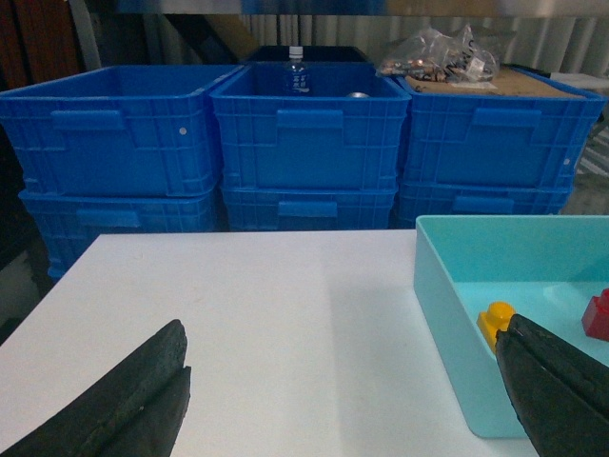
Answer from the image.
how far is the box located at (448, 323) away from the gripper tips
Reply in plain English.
Measured at the fingertips, my distance to the box located at (448, 323) is 30.2 centimeters.
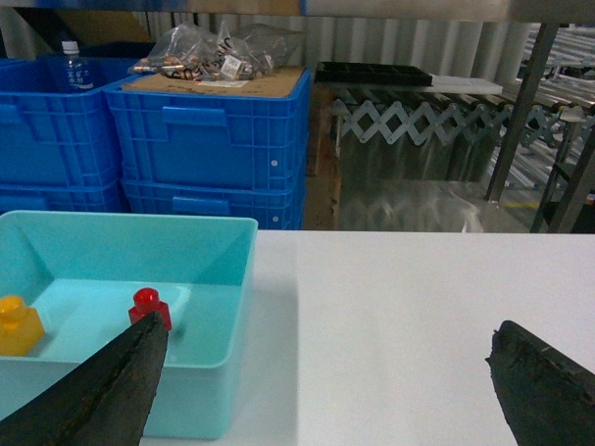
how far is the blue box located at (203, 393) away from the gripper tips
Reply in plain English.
Measured at the fingertips, my distance to the blue box located at (203, 393) is 23.2 centimeters.
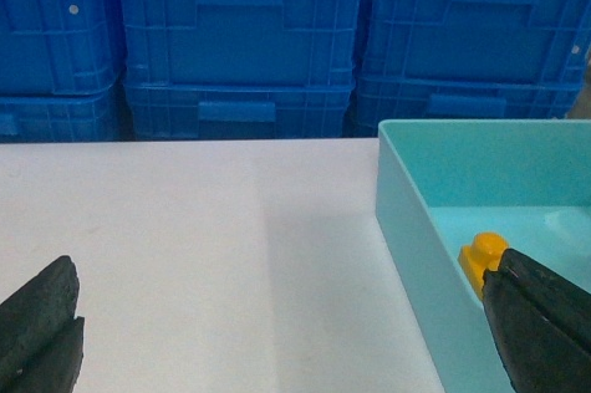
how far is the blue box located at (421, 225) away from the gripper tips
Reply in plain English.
Measured at the fingertips, my distance to the blue box located at (421, 225) is 29.3 centimeters.
